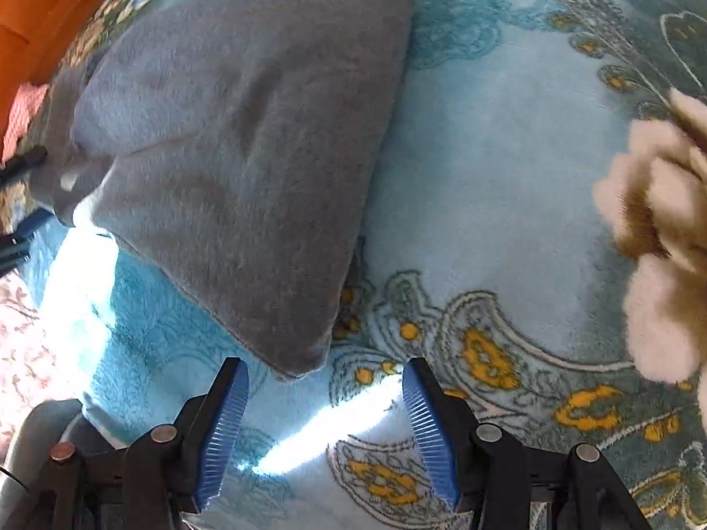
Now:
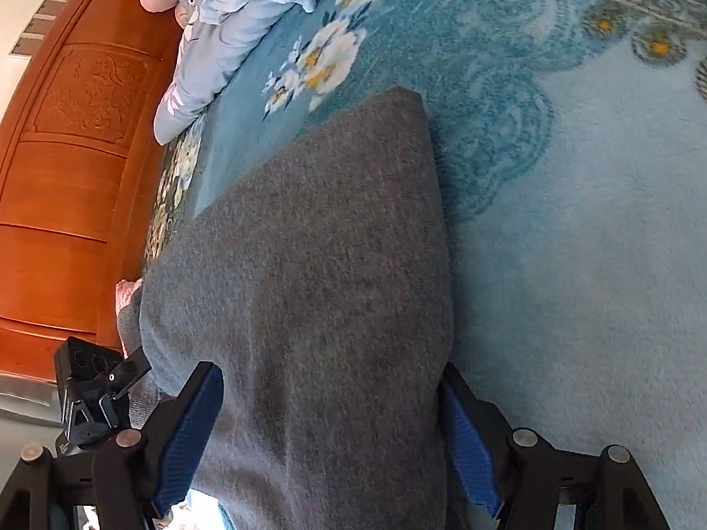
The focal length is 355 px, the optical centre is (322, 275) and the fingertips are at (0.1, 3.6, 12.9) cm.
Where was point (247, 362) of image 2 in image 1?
[236, 84]
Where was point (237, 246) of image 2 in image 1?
[246, 17]
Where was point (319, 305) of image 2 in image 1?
[313, 60]
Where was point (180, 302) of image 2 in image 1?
[166, 49]
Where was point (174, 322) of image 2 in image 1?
[151, 64]
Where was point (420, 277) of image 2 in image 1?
[384, 73]
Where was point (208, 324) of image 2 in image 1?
[195, 64]
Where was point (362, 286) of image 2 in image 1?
[346, 59]
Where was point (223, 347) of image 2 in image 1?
[209, 78]
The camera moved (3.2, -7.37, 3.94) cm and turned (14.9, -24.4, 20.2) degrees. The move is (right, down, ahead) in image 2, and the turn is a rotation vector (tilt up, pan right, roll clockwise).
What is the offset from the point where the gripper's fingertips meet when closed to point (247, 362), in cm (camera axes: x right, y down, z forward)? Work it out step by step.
Match in image 1: (236, 84)
Lens distortion: too large to triangulate
Depth ≈ 13.6 cm
Right of the camera = (x − centre x) × depth ÷ focal length = (247 − 322) × 13.6 ÷ 355 = -2.9 cm
Down from the camera = (y − centre y) × depth ÷ focal length = (362 − 275) × 13.6 ÷ 355 = 3.3 cm
Offset = (right, down, depth) − fingertips = (-2.9, 3.3, 13.6) − (0.1, 3.6, 12.9) = (-3.0, -0.3, 0.7) cm
If I closed now, would that point be between the fingertips? maybe
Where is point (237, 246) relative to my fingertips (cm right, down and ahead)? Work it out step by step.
Match in image 1: (246, 17)
Lens distortion: too large to triangulate
Depth ≈ 15.5 cm
Right of the camera = (x − centre x) × depth ÷ focal length = (237 − 322) × 15.5 ÷ 355 = -3.7 cm
Down from the camera = (y − centre y) × depth ÷ focal length = (246 − 275) × 15.5 ÷ 355 = -1.3 cm
Offset = (right, down, depth) − fingertips = (-3.7, -1.3, 15.5) − (0.1, 3.6, 12.9) = (-3.8, -4.9, 2.6) cm
If I closed now, would that point be between the fingertips? no
